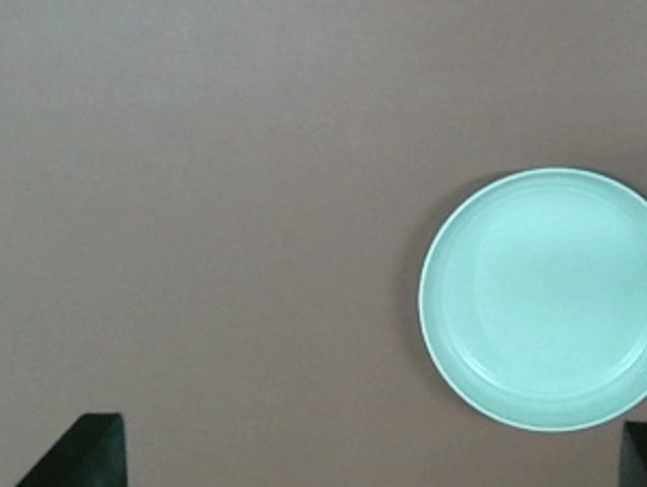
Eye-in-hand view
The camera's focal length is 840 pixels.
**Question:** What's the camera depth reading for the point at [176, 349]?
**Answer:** 68.7 cm.

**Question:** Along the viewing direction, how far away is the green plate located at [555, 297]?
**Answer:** 62.9 cm.

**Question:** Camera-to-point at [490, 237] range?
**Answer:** 62.7 cm.

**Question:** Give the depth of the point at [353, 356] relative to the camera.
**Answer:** 66.7 cm.

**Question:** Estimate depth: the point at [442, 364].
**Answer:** 63.3 cm.

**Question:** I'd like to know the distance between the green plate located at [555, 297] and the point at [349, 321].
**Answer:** 15.9 cm.

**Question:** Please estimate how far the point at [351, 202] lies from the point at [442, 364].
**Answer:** 13.9 cm.

